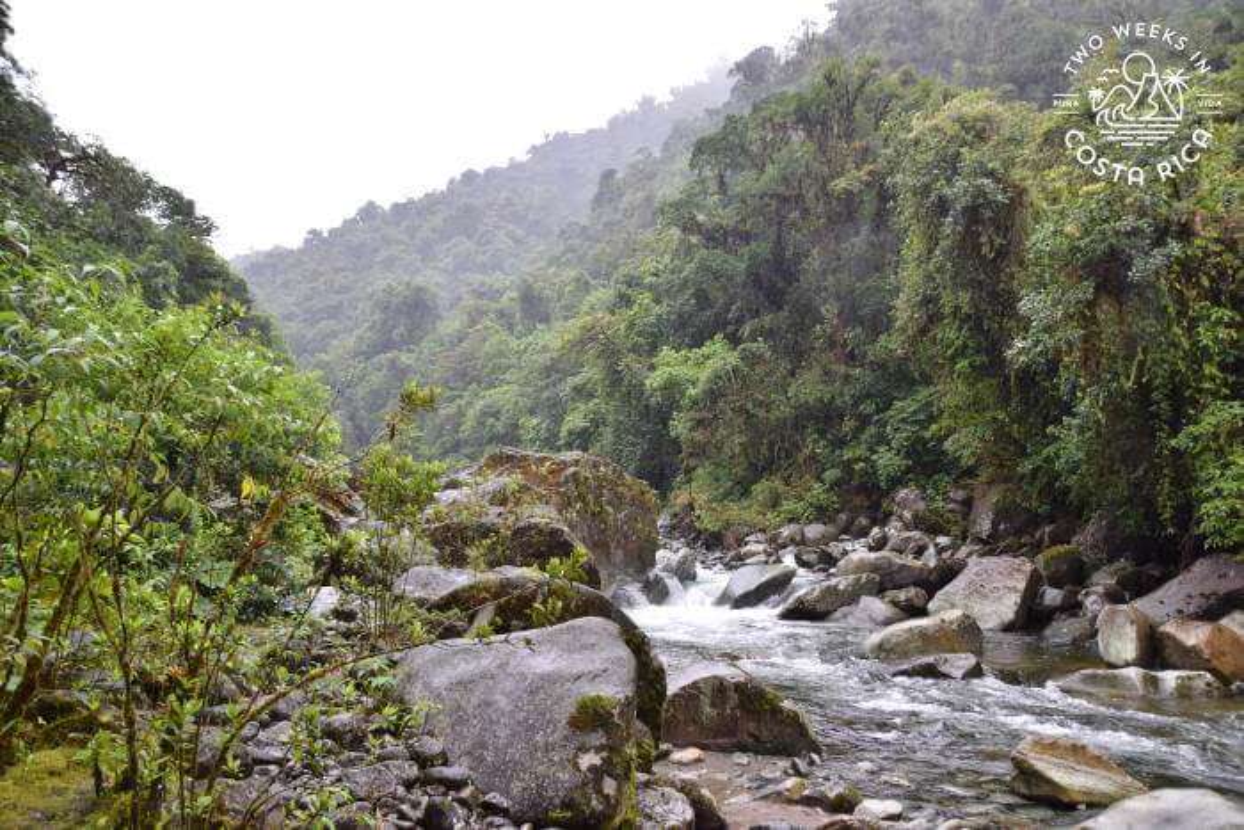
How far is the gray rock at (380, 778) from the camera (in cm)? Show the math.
Endpoints: (342, 783), (419, 770)
Actual size: about 34.4 cm
Size in the image = sqrt((419 - 342)^2 + (783 - 770)^2) = 78 px
Focal length: about 800 px
Distance from the camera = focal length * actual size / size in the image = 800 * 34.4 / 78 = 352.8 cm
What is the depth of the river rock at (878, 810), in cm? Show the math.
Endpoints: (854, 808), (903, 810)
Actual size: about 31.8 cm
Size in the image = sqrt((903 - 854)^2 + (810 - 808)^2) = 49 px
Distance from the camera = focal length * actual size / size in the image = 800 * 31.8 / 49 = 519.2 cm
